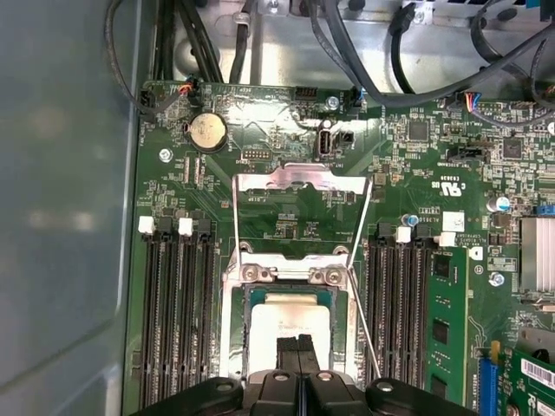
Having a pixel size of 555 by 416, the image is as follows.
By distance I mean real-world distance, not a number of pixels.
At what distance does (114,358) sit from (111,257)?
55mm

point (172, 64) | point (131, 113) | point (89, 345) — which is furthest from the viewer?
point (172, 64)

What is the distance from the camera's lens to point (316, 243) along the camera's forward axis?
0.197 m

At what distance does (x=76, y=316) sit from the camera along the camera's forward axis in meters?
0.143

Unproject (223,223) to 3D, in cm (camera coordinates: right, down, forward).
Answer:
(-3.0, 0.7, 19.5)

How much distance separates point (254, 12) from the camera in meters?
0.216

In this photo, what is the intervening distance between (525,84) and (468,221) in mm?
91

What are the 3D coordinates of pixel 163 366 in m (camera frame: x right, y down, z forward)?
(-0.062, 0.085, 0.188)

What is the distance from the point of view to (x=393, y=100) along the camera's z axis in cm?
19.2

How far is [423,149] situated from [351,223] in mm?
62

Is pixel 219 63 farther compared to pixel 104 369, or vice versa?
pixel 219 63

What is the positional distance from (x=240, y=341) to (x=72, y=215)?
0.354 ft

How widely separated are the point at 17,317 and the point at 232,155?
0.125 meters

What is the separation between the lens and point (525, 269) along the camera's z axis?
19.6cm

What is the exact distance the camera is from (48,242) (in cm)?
12.2

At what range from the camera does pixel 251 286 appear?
0.622ft

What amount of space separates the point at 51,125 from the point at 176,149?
3.15 inches

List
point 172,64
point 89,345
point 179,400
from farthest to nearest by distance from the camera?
1. point 172,64
2. point 89,345
3. point 179,400

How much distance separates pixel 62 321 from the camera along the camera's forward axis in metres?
0.132

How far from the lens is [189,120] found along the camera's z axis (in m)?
0.192

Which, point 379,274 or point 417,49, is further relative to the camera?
point 417,49

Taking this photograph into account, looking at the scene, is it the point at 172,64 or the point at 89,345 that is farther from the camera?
the point at 172,64

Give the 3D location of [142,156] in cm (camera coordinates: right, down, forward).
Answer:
(-7.6, -3.1, 19.6)
